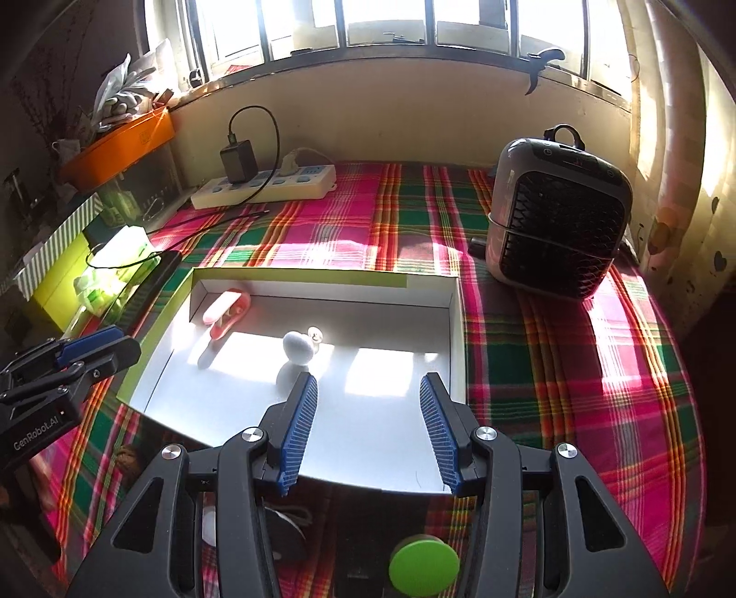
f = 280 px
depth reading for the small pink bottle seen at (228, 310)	21.5 centimetres
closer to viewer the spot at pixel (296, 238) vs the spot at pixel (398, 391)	the spot at pixel (398, 391)
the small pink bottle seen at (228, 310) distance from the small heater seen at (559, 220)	26.8 centimetres
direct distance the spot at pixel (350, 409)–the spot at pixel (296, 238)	20.8 centimetres
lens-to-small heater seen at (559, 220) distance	16.4 centimetres
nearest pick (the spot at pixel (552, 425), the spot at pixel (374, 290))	the spot at pixel (552, 425)
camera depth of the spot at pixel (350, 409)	17.6 centimetres
